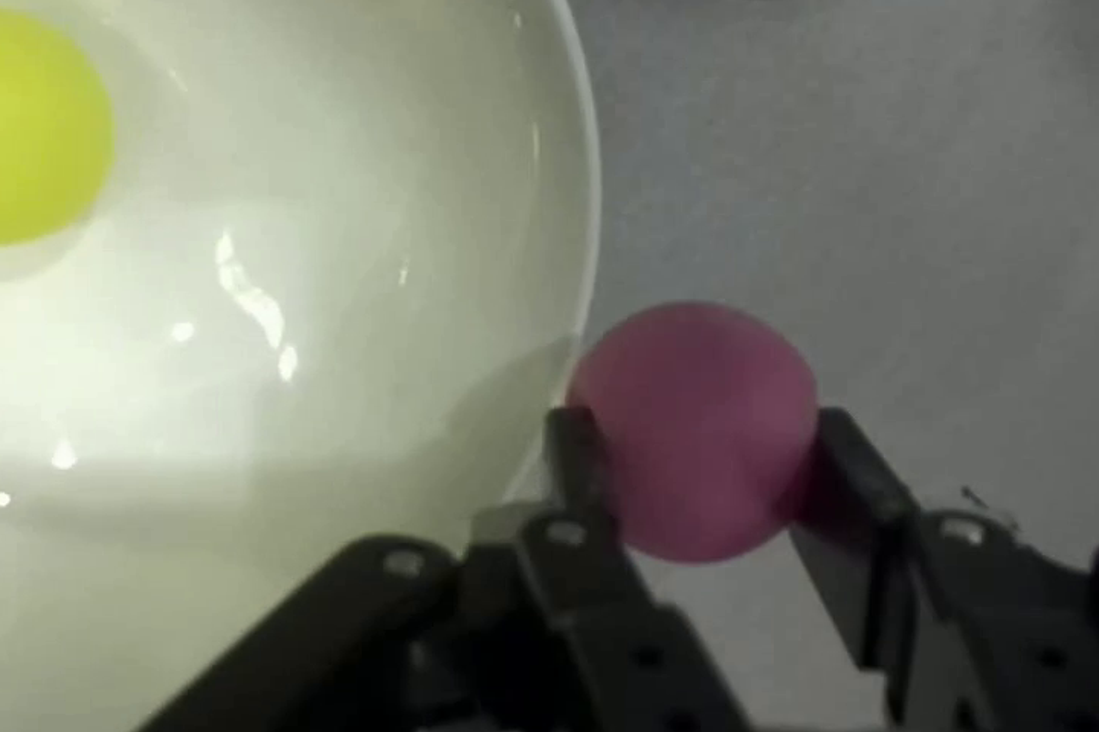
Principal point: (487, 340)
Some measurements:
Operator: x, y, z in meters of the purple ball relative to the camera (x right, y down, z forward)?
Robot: [0.030, 0.004, 0.163]
